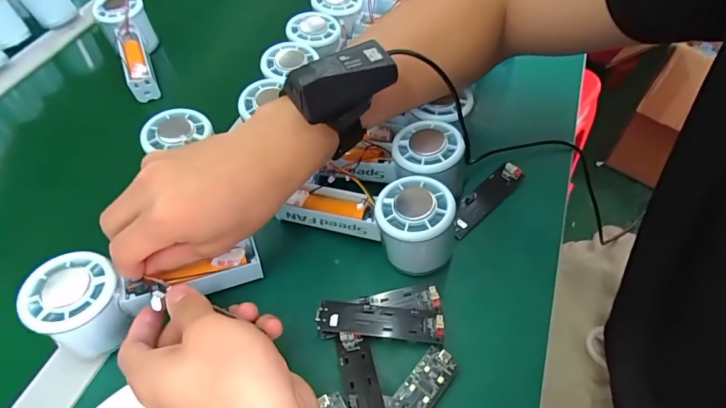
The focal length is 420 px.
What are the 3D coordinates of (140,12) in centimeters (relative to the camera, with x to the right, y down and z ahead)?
(-26.8, -23.1, 51.1)

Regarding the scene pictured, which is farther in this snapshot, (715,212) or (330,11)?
(330,11)

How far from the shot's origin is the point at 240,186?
0.269 metres

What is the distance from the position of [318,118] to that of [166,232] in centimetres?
11.3

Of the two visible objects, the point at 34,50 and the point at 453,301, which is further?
the point at 34,50

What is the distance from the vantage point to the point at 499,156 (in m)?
0.406

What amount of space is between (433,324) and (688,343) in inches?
6.04

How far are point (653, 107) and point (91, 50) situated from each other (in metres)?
1.213

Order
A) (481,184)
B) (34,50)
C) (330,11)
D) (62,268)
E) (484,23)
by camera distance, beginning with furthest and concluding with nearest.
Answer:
1. (34,50)
2. (330,11)
3. (481,184)
4. (484,23)
5. (62,268)

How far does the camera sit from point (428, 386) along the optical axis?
0.284 metres

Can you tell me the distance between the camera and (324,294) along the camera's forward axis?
33.6 cm

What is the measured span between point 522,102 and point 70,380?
19.32 inches

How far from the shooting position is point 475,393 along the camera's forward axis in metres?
0.280

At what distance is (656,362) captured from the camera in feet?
0.888

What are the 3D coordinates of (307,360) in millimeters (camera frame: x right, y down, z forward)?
(-40, 111, 302)

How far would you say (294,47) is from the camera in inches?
16.67

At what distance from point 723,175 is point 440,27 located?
207 millimetres

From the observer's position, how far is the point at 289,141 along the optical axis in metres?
0.286

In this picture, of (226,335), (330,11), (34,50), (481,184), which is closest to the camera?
(226,335)

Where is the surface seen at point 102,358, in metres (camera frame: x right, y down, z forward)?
(-0.189, 0.112, 0.308)

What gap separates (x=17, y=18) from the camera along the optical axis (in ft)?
1.796
